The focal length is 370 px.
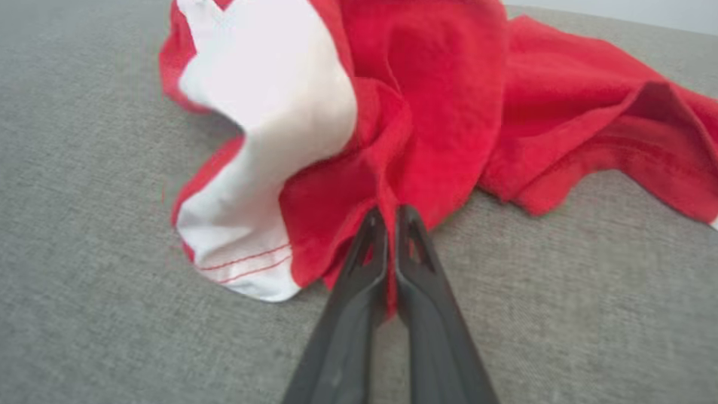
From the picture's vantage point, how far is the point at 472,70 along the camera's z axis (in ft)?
0.364

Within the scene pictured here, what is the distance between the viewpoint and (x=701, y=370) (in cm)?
9.7

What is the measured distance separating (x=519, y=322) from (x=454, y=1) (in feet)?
0.332

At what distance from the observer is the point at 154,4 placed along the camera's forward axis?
0.286m

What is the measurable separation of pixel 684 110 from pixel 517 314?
0.095 metres

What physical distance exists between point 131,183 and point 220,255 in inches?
2.91

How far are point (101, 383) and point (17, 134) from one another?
5.62 inches

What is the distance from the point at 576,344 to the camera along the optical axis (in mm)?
106

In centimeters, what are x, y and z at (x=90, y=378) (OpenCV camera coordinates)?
(-7.9, 5.2, 11.9)

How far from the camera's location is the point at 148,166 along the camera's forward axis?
167mm

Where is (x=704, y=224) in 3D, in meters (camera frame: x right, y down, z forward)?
(0.130, 0.009, 0.123)

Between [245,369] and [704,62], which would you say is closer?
[245,369]

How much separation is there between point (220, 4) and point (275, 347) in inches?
6.57

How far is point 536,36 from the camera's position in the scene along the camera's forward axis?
0.540 feet

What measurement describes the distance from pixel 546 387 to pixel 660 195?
0.090 meters

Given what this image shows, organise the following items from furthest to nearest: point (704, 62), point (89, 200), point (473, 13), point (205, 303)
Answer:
point (704, 62), point (89, 200), point (205, 303), point (473, 13)

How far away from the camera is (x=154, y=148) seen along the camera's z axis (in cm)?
17.3

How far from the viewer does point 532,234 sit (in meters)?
0.129

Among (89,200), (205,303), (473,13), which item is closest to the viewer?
(473,13)

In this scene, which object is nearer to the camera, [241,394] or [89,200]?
[241,394]

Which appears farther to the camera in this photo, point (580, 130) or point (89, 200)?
point (89, 200)

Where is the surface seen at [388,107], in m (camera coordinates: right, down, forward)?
(0.009, -0.030, 0.117)

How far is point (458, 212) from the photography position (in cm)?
13.7
